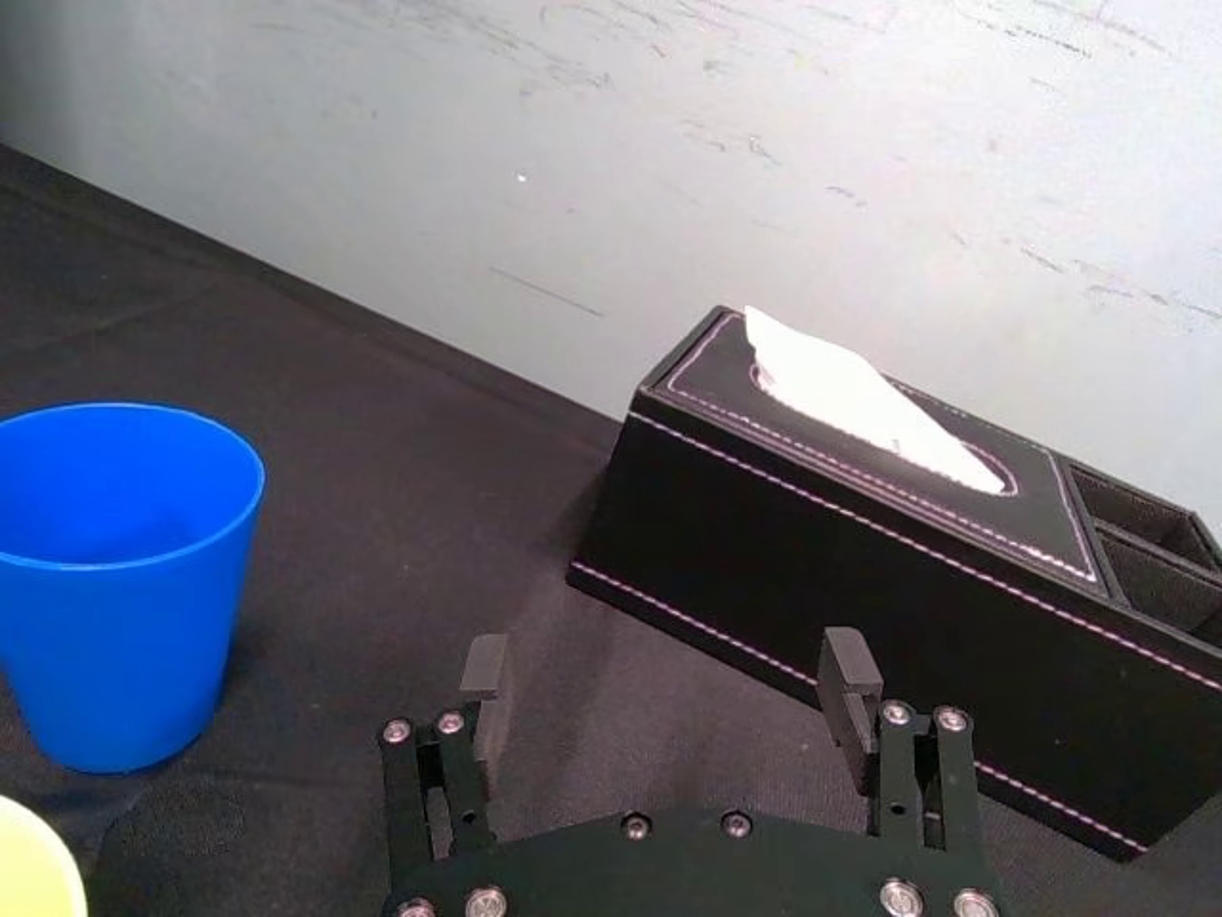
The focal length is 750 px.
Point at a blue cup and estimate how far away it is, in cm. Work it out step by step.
Position in the image: (128, 501)
Edges: (132, 404), (132, 768)
Apparent size = 768 - 404 = 364 px
Actual size ≈ 9.5 cm
Distance = focal length · actual size / apparent size = 750 · 9.5 / 364 = 19.6 cm
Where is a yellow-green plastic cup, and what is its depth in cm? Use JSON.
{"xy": [41, 877], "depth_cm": 10.7}
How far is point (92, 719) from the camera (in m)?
0.176
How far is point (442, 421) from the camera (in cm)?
38.3
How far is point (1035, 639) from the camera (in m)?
0.249
